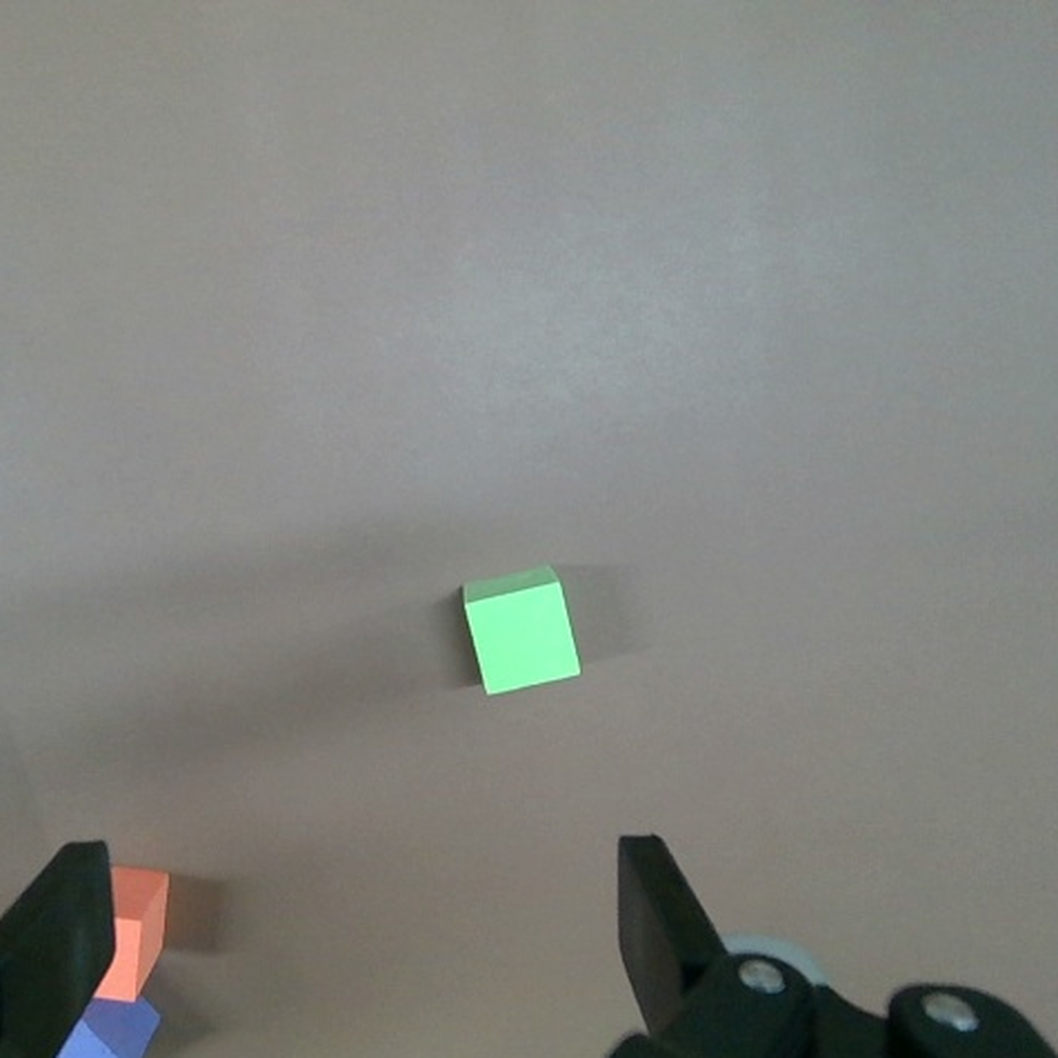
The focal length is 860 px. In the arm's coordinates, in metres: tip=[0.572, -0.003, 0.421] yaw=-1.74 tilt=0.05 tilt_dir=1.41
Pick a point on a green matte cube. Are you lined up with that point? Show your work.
Green matte cube: pixel (521, 632)
Spot straight below the gripper: (435, 551)
Gap right in the image ≈ 0.054 m
Gap up in the image ≈ -0.044 m
Image right, in the arm's axes = (cos(yaw), sin(yaw)) = (cos(-1.74), sin(-1.74)) = (-0.168, -0.986)
Image up, in the arm's axes = (-sin(yaw), cos(yaw)) = (0.986, -0.168)
Move = gap right · image right + gap up · image up = 0.054 · (-0.168, -0.986) + (-0.044) · (0.986, -0.168) = (-0.052, -0.046) m
New position = tip + move = (0.572, -0.003) + (-0.052, -0.046) = (0.520, -0.049) m
Distance to move = √((-0.052)² + (-0.046)²) = 0.069 m
Lined up (within 0.02 m)? 0.069 ≥ 0.02, so no
